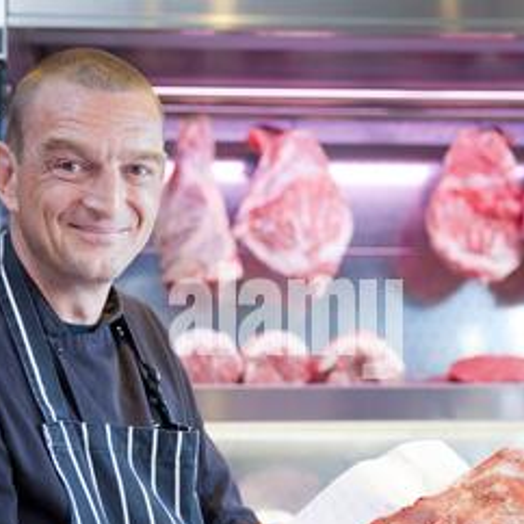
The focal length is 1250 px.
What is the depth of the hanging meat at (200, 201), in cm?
163.6
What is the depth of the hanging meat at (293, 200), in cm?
165.6
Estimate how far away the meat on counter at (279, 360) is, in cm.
141.2
